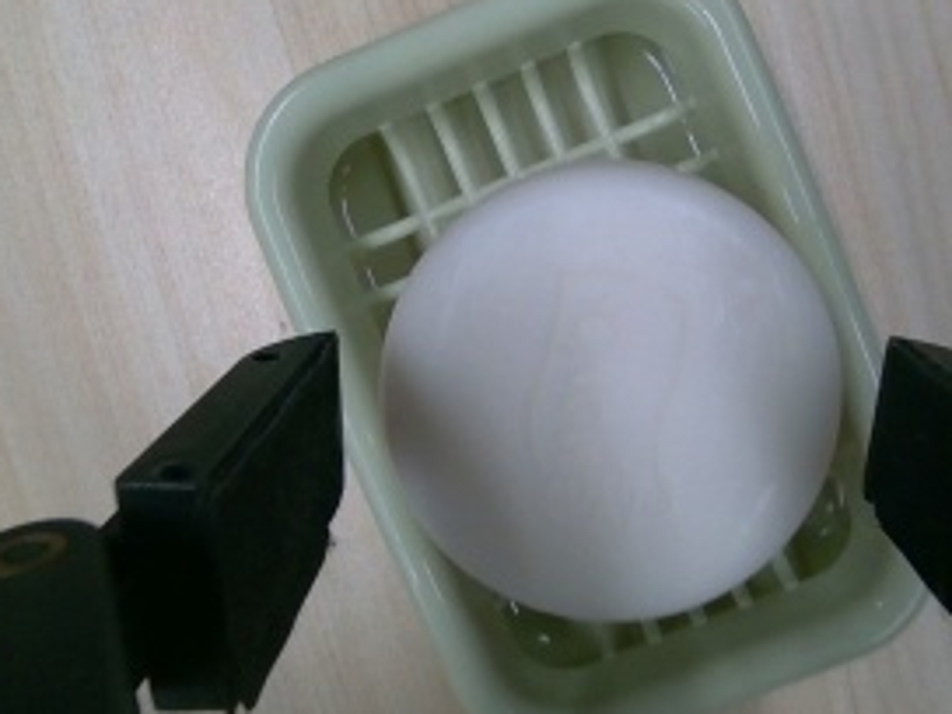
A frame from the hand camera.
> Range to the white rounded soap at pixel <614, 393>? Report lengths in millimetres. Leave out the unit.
100
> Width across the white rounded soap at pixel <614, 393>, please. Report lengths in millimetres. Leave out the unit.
61
